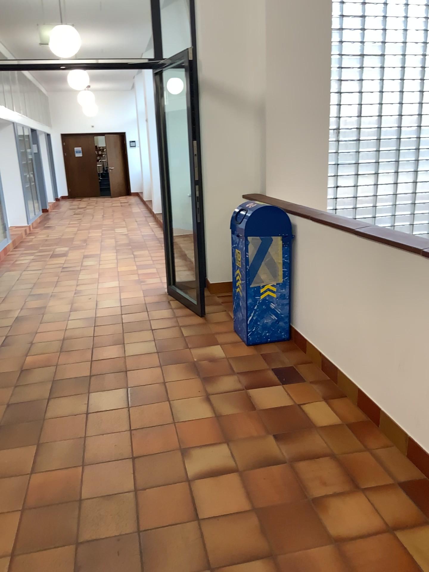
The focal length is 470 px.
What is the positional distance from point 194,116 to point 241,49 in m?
1.15

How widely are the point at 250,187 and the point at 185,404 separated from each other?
2757mm

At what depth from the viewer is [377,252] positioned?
2.46 meters

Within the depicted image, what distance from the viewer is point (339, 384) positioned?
301cm

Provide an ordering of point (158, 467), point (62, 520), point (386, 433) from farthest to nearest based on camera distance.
point (386, 433)
point (158, 467)
point (62, 520)

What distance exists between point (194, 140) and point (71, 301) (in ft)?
7.03

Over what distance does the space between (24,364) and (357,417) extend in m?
2.41

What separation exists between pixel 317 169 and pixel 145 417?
3.17 meters

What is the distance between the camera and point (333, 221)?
9.77 feet

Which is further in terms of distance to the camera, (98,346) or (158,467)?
(98,346)

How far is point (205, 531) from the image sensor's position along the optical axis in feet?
6.36

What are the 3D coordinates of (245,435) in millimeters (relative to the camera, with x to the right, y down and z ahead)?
(174, 844, 2568)

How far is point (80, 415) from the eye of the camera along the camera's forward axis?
282cm

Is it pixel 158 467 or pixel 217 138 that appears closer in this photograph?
pixel 158 467

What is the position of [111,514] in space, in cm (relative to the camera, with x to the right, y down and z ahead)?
(-44, 101, 205)

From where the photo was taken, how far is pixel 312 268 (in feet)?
10.8

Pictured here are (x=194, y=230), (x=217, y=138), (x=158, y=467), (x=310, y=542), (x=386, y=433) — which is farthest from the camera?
(x=217, y=138)

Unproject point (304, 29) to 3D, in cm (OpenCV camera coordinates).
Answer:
(84, -233, 441)

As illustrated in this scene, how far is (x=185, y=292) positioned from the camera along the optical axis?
16.2ft

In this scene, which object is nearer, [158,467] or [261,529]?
[261,529]

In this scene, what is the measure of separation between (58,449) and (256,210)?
2.10m

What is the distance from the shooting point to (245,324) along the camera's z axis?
12.1 ft

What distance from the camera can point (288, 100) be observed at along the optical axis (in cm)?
457
